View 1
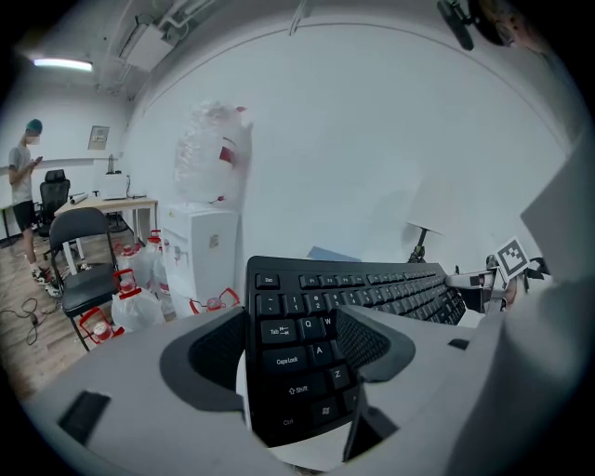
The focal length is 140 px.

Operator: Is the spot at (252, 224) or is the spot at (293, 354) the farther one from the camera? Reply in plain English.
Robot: Of the spot at (252, 224) and the spot at (293, 354), the more remote from the camera is the spot at (252, 224).
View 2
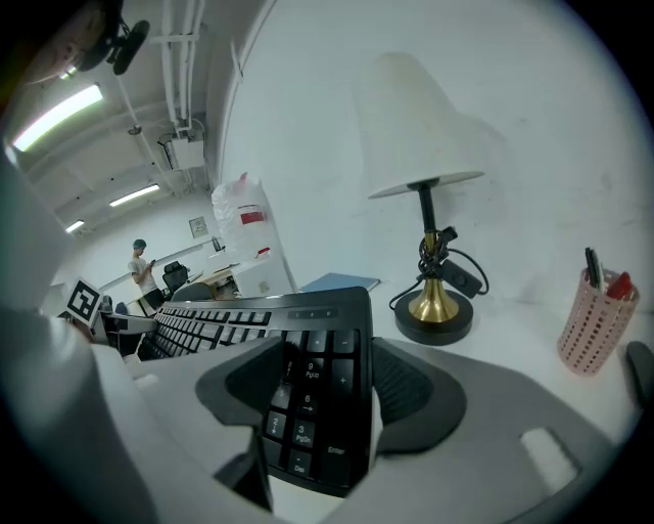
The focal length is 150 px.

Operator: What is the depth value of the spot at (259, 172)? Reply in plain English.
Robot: The spot at (259, 172) is at a depth of 78.5 centimeters.
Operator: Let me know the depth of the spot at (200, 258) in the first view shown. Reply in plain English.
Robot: The distance between the lens and the spot at (200, 258) in the first view shown is 53.1 centimeters.
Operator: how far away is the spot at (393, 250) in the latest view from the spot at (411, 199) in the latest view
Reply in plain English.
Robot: The distance separating the spot at (411, 199) in the latest view and the spot at (393, 250) in the latest view is roughly 12.6 centimeters.
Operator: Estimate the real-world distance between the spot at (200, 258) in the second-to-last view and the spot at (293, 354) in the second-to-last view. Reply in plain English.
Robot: As the crow flies, the spot at (200, 258) in the second-to-last view to the spot at (293, 354) in the second-to-last view is 60.0 centimeters.
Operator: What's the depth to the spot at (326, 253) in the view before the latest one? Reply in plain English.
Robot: The spot at (326, 253) in the view before the latest one sits 58.3 centimeters from the camera.
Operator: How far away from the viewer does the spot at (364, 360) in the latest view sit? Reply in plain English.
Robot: Relative to the camera, the spot at (364, 360) in the latest view sits at a depth of 9.3 centimeters.
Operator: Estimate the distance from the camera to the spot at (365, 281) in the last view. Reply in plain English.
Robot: Relative to the camera, the spot at (365, 281) in the last view sits at a depth of 42.0 centimeters.
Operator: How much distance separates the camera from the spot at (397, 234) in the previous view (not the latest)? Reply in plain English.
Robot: Looking through the camera, the spot at (397, 234) in the previous view (not the latest) is about 50.1 centimeters away.
